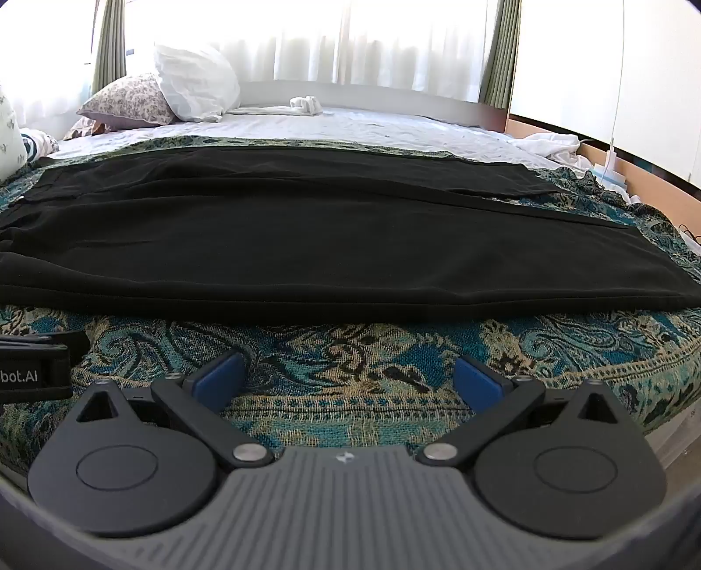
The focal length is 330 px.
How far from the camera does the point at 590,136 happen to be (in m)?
0.896

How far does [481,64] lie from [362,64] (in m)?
0.683

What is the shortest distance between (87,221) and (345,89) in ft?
5.318

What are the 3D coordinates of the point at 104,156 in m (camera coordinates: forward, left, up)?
(0.504, 0.506, 0.260)

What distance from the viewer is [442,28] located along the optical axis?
4.367ft

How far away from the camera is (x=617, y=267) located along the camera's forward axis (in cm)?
26.5

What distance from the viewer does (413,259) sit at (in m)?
0.232

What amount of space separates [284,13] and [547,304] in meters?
1.822

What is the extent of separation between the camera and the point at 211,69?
0.985 metres

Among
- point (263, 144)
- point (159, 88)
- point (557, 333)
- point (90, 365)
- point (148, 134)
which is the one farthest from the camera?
point (159, 88)

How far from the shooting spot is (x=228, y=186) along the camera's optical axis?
0.308 m

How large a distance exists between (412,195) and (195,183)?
0.231 metres

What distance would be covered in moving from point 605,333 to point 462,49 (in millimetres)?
1858

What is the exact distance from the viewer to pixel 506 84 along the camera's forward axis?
55.28 inches

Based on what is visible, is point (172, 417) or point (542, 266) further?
point (542, 266)

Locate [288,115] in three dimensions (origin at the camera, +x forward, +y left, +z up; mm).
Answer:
(1106, 226, 626)

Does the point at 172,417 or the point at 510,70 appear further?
the point at 510,70

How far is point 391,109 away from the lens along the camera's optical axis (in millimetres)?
1587

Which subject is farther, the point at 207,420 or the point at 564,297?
the point at 564,297

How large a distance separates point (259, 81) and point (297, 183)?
152.4 cm

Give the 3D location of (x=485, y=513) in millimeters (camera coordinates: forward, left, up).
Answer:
(39, -22, -37)

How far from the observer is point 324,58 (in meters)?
1.410

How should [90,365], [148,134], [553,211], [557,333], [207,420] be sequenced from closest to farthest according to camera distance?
1. [207,420]
2. [90,365]
3. [557,333]
4. [553,211]
5. [148,134]
